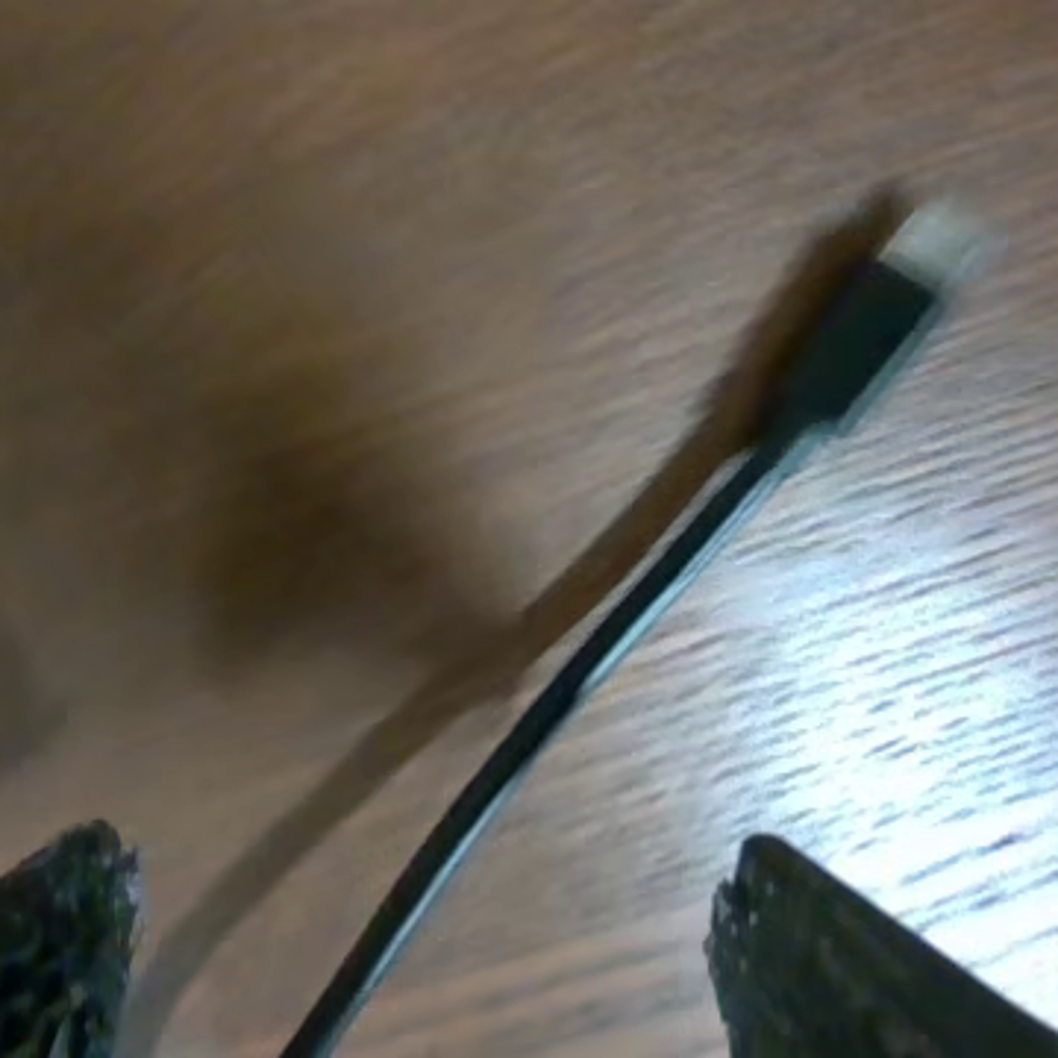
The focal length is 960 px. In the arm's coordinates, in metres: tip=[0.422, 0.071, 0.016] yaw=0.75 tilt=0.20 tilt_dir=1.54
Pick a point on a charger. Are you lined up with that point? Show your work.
Charger: at (630, 606)
Going straight down, the gripper lands at: (405, 739)
Error right in the image ≈ 0.026 m
Error up in the image ≈ 0.019 m
Image right, in the arm's axes = (cos(yaw), sin(yaw)) = (cos(0.75), sin(0.75)) = (0.732, 0.682)
Image up, in the arm's axes = (-sin(yaw), cos(yaw)) = (-0.682, 0.732)
Move = error right × image right + error up × image up = 0.026 × (0.732, 0.682) + 0.019 × (-0.682, 0.732) = (0.006, 0.032) m
New position = tip + move = (0.422, 0.071) + (0.006, 0.032) = (0.428, 0.103) m
Distance to move = √(0.006² + 0.032²) = 0.033 m
Lined up (within 0.02 m)? 0.033 ≥ 0.02, so no
